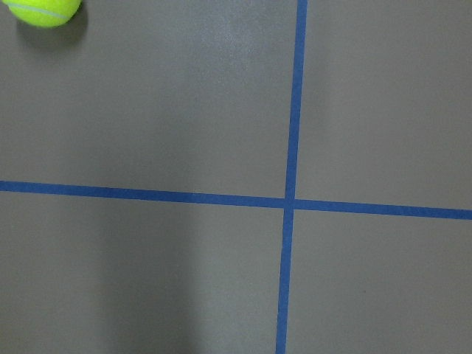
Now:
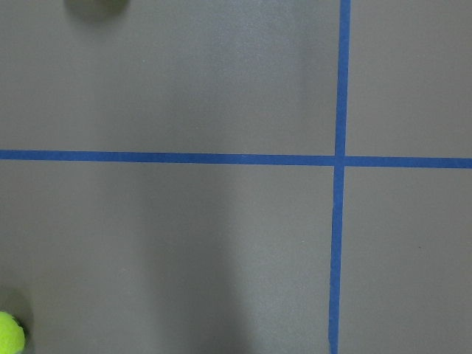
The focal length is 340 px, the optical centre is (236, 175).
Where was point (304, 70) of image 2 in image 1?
[257, 114]
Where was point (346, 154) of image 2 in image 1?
[296, 197]
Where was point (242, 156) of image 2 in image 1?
[193, 195]
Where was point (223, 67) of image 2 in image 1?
[178, 106]
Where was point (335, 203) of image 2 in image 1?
[284, 246]
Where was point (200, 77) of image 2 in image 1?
[154, 114]
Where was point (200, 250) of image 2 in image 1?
[146, 290]
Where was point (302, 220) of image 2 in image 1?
[251, 262]
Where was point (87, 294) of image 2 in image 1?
[21, 336]
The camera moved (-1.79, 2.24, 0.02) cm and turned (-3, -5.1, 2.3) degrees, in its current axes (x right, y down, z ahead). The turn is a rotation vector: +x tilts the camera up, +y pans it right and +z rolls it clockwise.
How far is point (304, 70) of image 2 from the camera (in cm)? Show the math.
In image 1: (257, 114)
Lens distortion: small
Corrected for the turn = (257, 114) rotated by (3, 5.1, -2.3) degrees = (285, 93)
Parallax in y = 93 - 70 = 23 px
Pixels from centre = 93 - 175 = -82 px
Depth = (focal length * move down - pixels from centre * move ahead) / parallax = (340 * 2.24 - (-82) * 0.02) / 23 = (761.6 - (-1.64)) / 23 = 763.24 / 23 = 33.2 cm
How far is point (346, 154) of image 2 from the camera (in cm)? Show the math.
In image 1: (296, 197)
Lens distortion: small
Corrected for the turn = (296, 197) rotated by (3, 5.1, -2.3) degrees = (328, 176)
Parallax in y = 176 - 154 = 22 px
Pixels from centre = 176 - 175 = 1 px
Depth = (focal length * move down - pixels from centre * move ahead) / parallax = (340 * 2.24 - 1 * 0.02) / 22 = (761.6 - 0.02) / 22 = 761.58 / 22 = 34.6 cm
